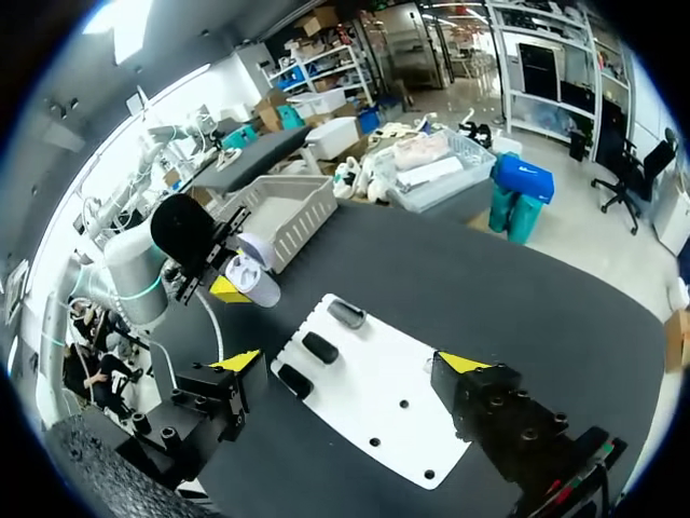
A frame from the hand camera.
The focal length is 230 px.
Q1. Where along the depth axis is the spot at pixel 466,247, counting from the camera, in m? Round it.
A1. 0.35m

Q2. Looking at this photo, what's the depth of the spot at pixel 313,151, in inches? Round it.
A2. 63in

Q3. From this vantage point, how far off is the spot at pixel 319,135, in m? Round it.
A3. 1.48m

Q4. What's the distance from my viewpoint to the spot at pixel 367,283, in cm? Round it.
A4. 37cm

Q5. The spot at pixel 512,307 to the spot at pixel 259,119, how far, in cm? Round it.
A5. 426cm

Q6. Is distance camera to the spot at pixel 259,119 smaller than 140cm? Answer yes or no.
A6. No

